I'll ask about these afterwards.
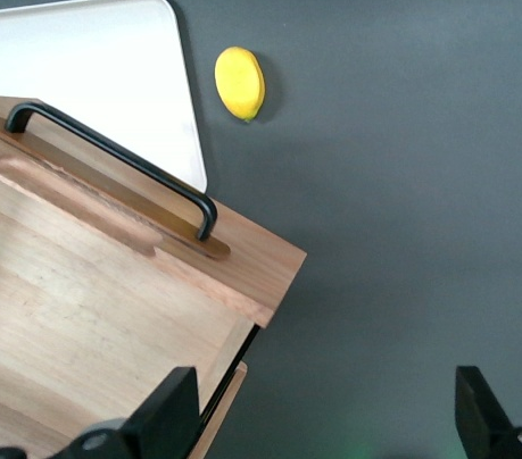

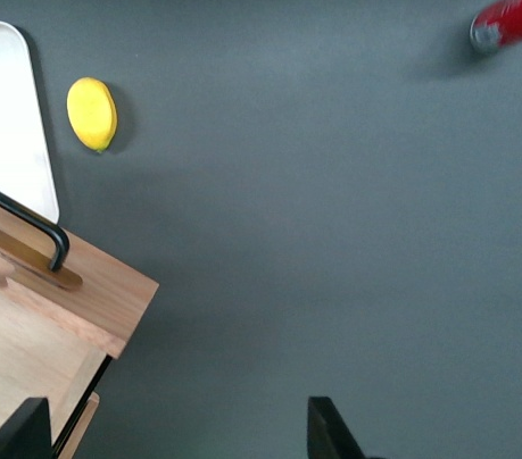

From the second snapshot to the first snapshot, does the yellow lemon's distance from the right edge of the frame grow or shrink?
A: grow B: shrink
B
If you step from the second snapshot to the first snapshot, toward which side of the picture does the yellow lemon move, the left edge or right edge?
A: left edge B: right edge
B
